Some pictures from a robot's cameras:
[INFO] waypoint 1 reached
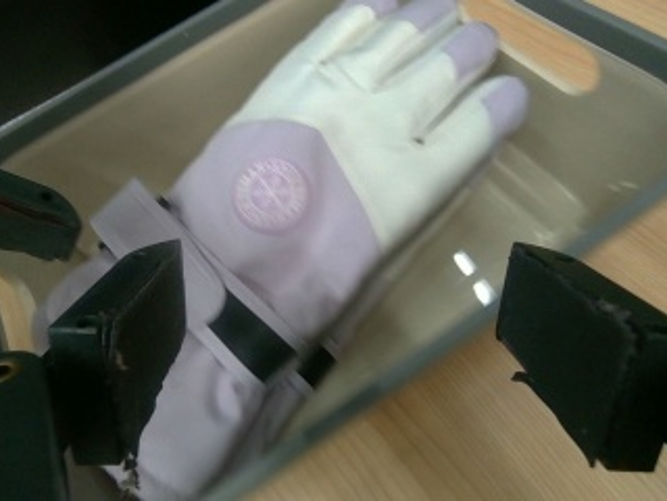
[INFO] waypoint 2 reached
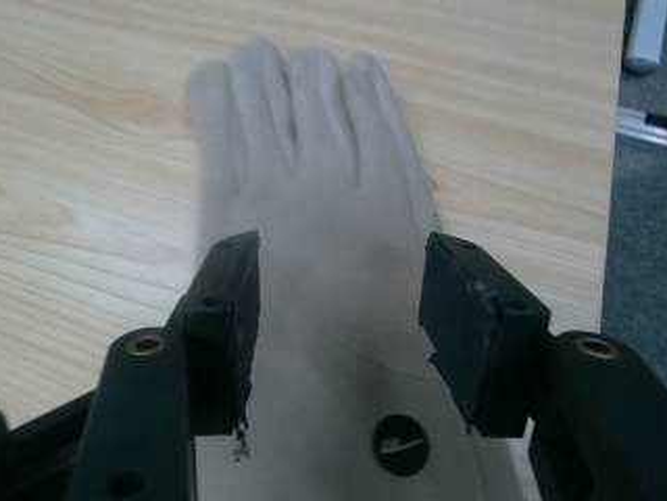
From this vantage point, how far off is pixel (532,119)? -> approx. 0.200 m
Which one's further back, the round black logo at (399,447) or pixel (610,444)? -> the round black logo at (399,447)
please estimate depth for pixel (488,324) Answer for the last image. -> approx. 0.076 m
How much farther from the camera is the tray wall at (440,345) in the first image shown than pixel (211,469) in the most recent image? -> 0.024 m
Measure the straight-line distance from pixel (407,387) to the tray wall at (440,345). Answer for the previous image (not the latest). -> approx. 0.087 m
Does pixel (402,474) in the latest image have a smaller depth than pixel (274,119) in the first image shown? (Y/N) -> Y
